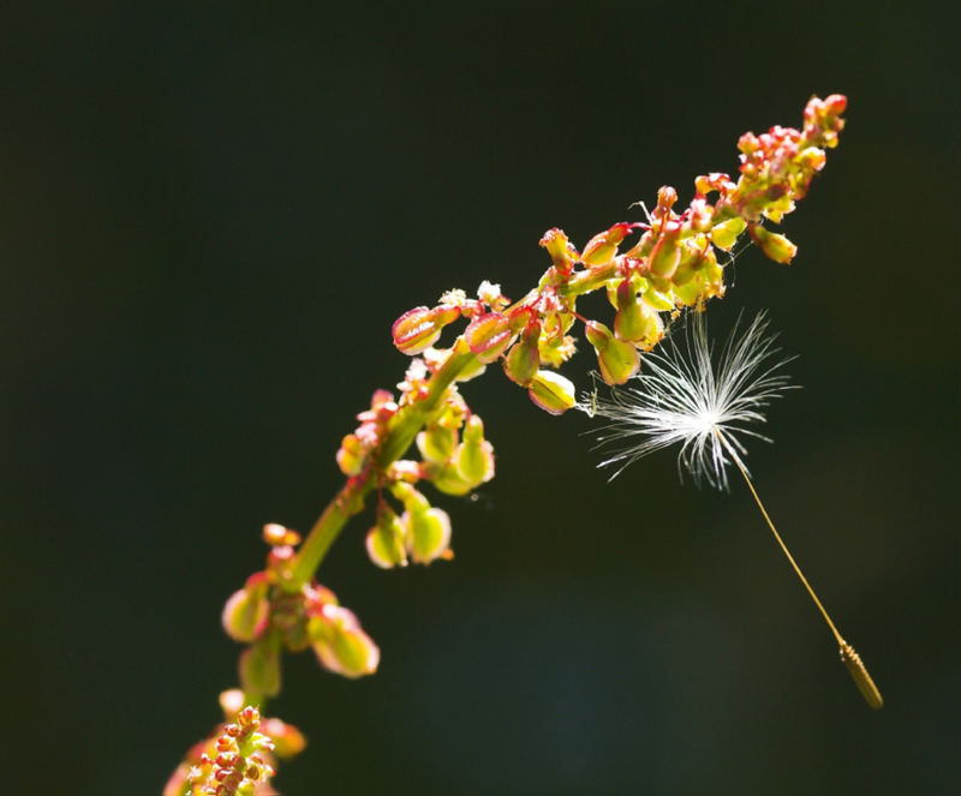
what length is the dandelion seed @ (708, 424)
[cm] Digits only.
1.8
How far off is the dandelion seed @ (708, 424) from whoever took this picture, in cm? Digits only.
6.8
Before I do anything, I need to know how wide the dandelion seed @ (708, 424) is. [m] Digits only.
0.009
